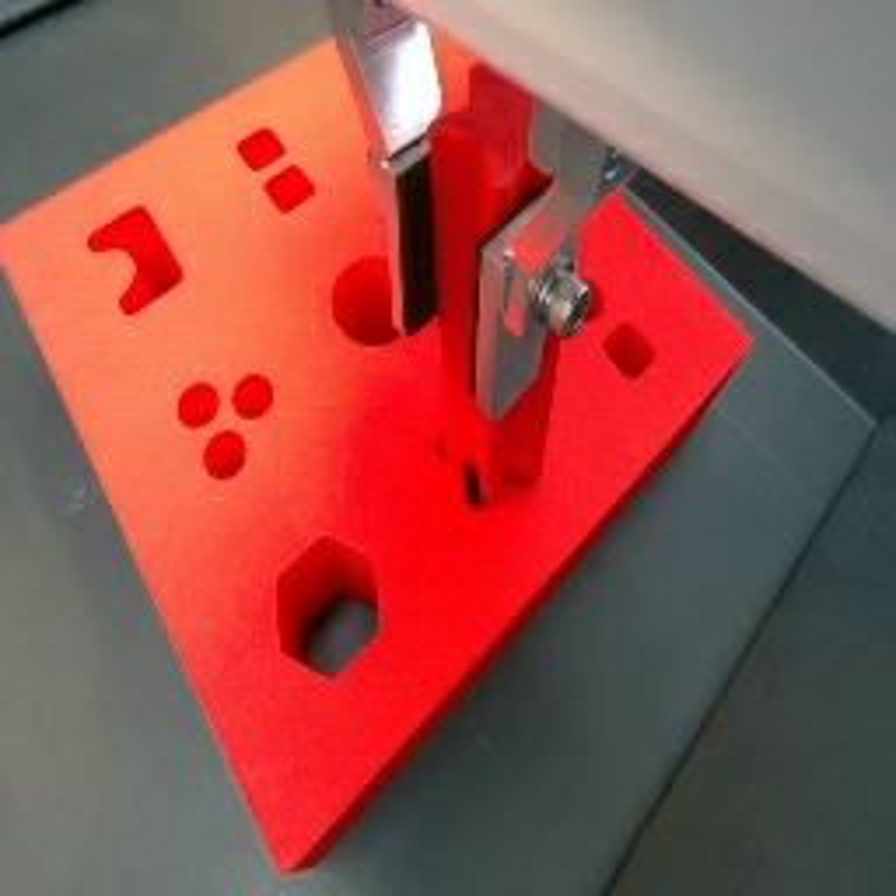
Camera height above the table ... 228 mm
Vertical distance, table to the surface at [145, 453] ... 50 mm
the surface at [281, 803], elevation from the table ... 50 mm
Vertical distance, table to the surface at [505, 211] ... 138 mm
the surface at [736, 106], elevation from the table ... 190 mm
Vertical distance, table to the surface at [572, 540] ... 49 mm
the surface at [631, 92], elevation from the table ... 186 mm
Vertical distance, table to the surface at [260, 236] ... 50 mm
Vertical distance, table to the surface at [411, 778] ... 0 mm
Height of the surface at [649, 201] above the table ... 0 mm
